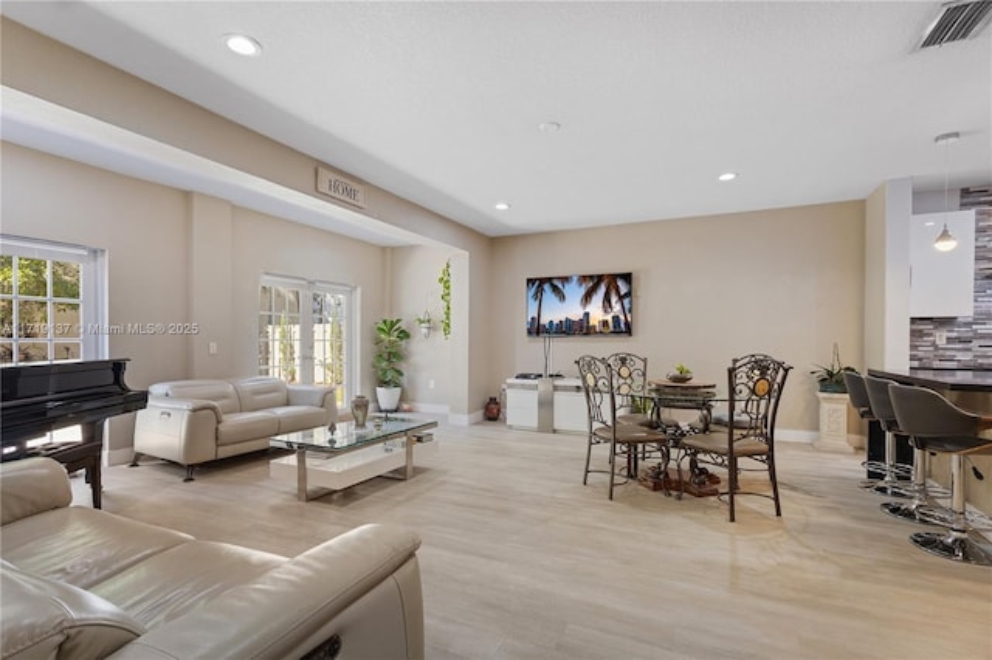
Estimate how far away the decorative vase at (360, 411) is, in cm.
403.5
